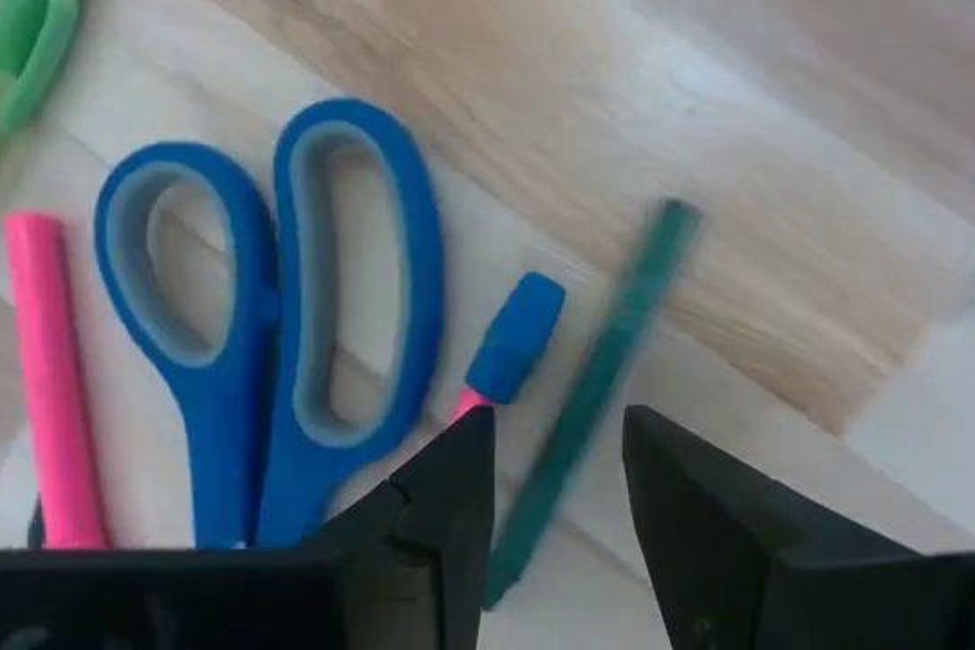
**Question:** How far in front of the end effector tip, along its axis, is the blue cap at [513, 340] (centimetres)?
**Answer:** The fingertips would draw level with the blue cap at [513, 340] after a forward move of 0.7cm.

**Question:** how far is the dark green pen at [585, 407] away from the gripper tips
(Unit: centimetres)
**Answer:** The Euclidean distance from the gripper fingertips to the dark green pen at [585, 407] is 0.9cm.

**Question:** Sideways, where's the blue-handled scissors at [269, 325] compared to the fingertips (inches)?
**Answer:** The off-center distance of the blue-handled scissors at [269, 325] from the gripper centerline is 2.3in to the left.

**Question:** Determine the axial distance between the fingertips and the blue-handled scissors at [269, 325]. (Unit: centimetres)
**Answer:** The along-axis distance from the fingertips to the blue-handled scissors at [269, 325] works out to 1.7cm.

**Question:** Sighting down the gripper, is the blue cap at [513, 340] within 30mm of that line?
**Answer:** Yes.

